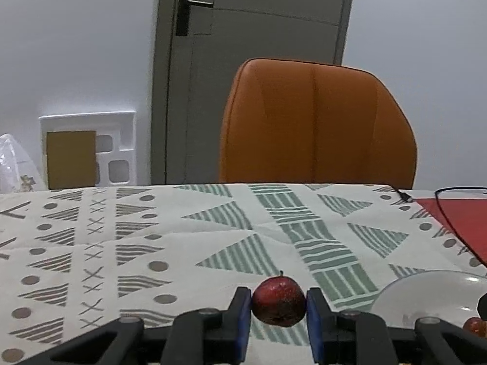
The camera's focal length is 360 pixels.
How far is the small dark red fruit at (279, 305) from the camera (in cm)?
14.9
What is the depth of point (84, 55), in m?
1.291
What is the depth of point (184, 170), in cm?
169.0
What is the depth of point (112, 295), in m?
0.271
